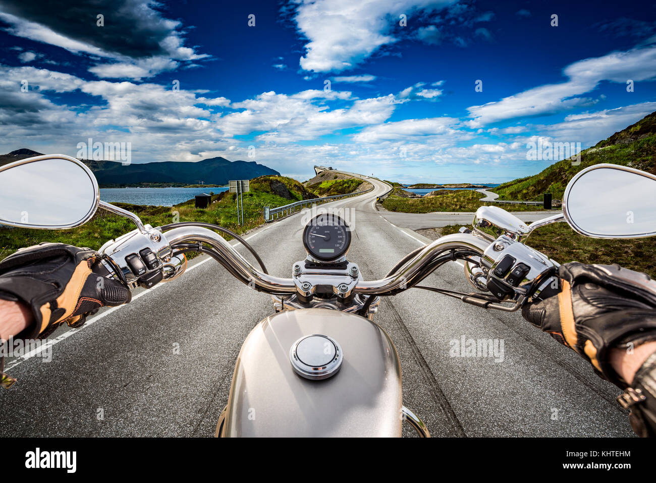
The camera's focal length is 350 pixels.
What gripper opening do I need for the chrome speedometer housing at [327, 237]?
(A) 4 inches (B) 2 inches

A

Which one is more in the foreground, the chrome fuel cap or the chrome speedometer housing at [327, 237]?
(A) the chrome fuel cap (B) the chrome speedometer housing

A

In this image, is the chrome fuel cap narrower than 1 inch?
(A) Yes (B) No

B

